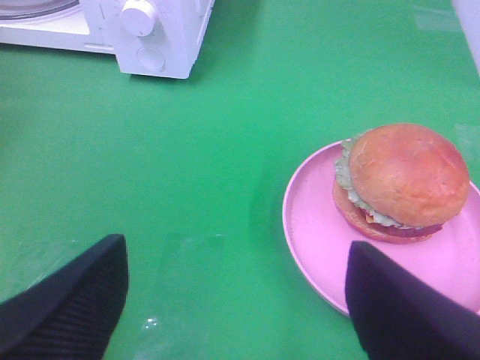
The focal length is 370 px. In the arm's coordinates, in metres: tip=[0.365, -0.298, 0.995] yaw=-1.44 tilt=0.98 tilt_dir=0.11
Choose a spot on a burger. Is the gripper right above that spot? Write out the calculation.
Burger: pixel (402, 182)
Going straight down, the gripper lands: below the picture
Gap right in the picture ≈ 0.145 m
Gap up in the picture ≈ 0.128 m
Picture right, in the arm's axes = (cos(yaw), sin(yaw)) = (cos(-1.44), sin(-1.44)) = (0.130, -0.991)
Picture up, in the arm's axes = (-sin(yaw), cos(yaw)) = (0.991, 0.130)
Move = gap right × picture right + gap up × picture up = 0.145 × (0.130, -0.991) + 0.128 × (0.991, 0.130) = (0.146, -0.127) m
Target = tip + move = (0.365, -0.298) + (0.146, -0.127) = (0.511, -0.425) m
Length of the move = √(0.146² + (-0.127)²) = 0.194 m
Lined up (within 0.02 m)? 0.194 ≥ 0.02, so no
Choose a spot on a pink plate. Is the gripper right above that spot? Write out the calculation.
Pink plate: pixel (314, 225)
Going straight down, the gripper lands: below the picture
Gap right in the picture ≈ 0.088 m
Gap up in the picture ≈ 0.128 m
Picture right, in the arm's axes = (cos(yaw), sin(yaw)) = (cos(-1.44), sin(-1.44)) = (0.130, -0.991)
Picture up, in the arm's axes = (-sin(yaw), cos(yaw)) = (0.991, 0.130)
Move = gap right × picture right + gap up × picture up = 0.088 × (0.130, -0.991) + 0.128 × (0.991, 0.130) = (0.138, -0.071) m
Target = tip + move = (0.365, -0.298) + (0.138, -0.071) = (0.503, -0.369) m
Length of the move = √(0.138² + (-0.071)²) = 0.155 m
Lined up (within 0.02 m)? 0.155 ≥ 0.02, so no
